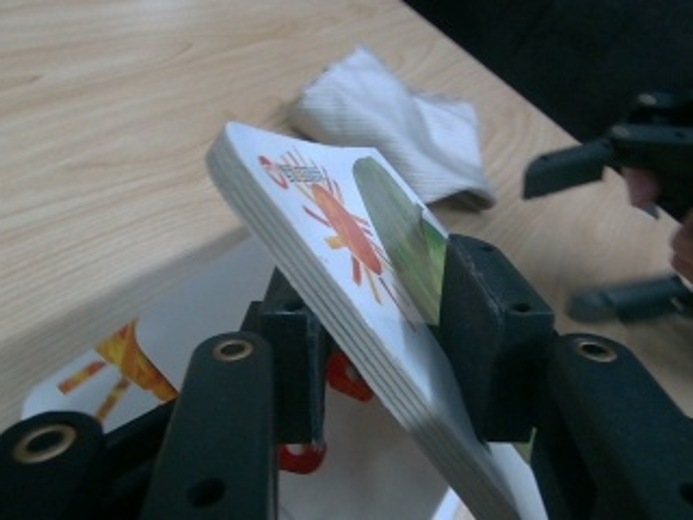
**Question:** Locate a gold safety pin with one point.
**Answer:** no gold safety pin visible

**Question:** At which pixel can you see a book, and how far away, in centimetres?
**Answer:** (338, 250), 9 cm

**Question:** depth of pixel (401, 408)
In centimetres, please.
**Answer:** roughly 8 cm

